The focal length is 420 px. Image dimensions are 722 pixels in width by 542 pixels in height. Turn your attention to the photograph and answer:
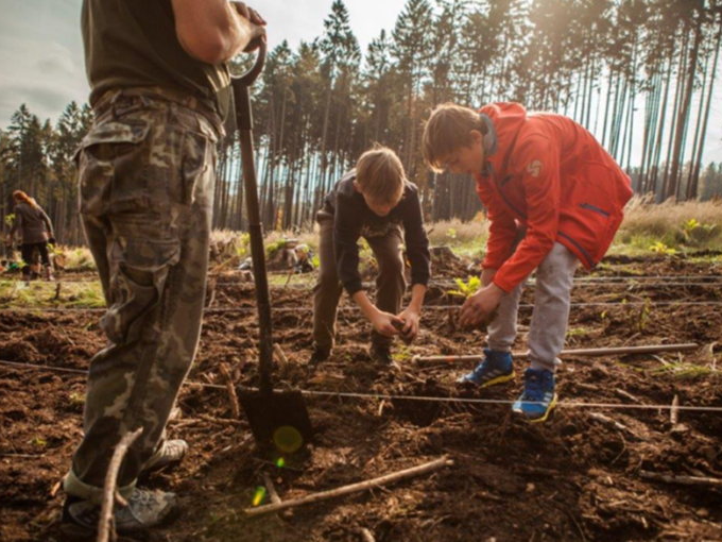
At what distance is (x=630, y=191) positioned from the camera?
2.24 m

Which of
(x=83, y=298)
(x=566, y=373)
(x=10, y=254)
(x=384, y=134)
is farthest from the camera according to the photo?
(x=384, y=134)

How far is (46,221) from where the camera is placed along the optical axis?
32.7 feet

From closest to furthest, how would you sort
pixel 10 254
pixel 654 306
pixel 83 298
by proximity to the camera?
pixel 654 306 < pixel 83 298 < pixel 10 254

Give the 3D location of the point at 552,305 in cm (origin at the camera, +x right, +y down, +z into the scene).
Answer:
(97, 18, 213)

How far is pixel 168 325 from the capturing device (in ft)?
4.56

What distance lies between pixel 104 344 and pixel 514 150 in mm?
3435

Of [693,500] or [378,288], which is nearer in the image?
[693,500]

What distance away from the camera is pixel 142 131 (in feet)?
4.26

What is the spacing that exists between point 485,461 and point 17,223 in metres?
11.5

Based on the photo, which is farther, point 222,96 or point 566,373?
point 566,373

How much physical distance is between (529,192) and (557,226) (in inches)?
10.0

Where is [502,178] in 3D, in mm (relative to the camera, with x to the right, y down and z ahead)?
(763, -499, 2254)

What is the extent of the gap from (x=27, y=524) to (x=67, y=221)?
6168cm

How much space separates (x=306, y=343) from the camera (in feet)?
11.8

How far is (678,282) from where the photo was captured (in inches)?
187

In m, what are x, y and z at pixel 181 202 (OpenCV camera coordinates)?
(-0.58, -0.22, 1.37)

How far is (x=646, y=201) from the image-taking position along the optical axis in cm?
1084

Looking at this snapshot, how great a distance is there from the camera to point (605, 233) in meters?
2.14

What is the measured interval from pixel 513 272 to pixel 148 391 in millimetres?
1610

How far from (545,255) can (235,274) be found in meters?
5.91

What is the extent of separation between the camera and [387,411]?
221 centimetres

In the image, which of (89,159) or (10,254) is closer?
(89,159)
